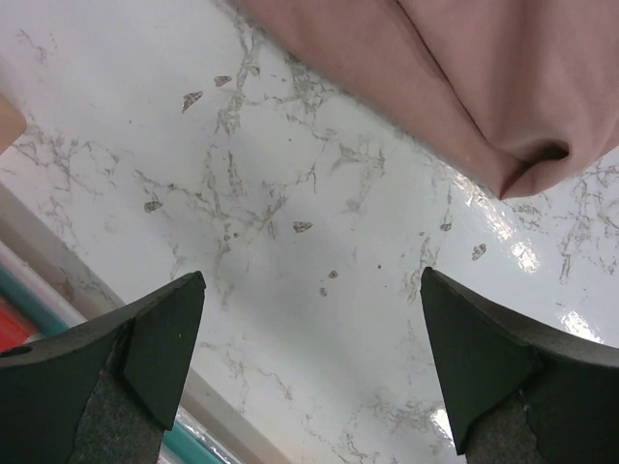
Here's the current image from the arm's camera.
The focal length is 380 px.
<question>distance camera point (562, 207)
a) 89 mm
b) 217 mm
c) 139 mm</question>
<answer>b)</answer>
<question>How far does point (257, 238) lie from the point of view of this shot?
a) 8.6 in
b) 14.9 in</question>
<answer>a)</answer>
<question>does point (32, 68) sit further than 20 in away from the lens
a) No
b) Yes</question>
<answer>a)</answer>
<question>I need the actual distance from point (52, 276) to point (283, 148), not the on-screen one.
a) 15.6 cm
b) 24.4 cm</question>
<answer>a)</answer>
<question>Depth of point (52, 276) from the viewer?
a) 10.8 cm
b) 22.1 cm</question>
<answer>b)</answer>
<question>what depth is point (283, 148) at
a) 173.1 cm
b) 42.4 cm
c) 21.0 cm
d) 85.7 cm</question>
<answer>c)</answer>
